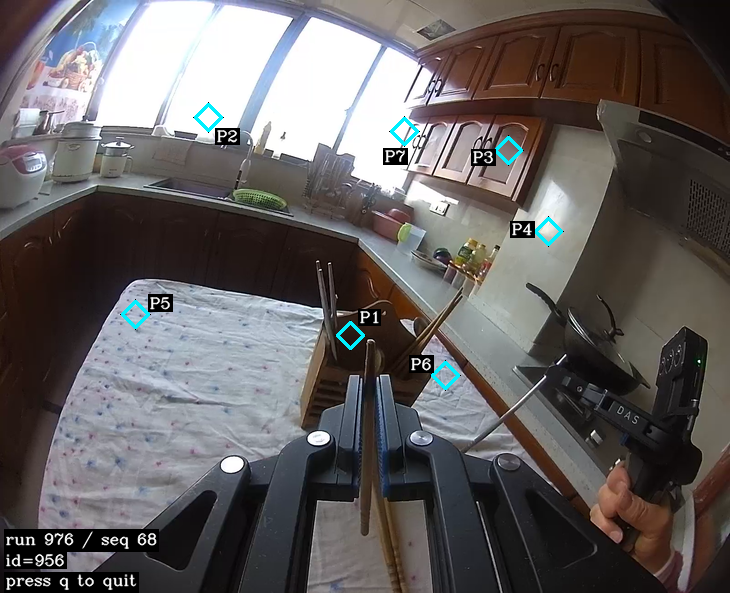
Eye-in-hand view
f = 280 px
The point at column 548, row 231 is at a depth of 853 millimeters.
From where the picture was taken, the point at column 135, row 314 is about 387 millimeters away.
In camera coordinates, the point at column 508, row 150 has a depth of 978 millimeters.
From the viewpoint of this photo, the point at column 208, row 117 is 1283 millimeters away.
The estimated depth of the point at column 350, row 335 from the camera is 380 millimeters.
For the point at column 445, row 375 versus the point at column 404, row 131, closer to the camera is the point at column 445, row 375.
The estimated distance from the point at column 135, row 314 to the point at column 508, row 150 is 1384 millimeters.
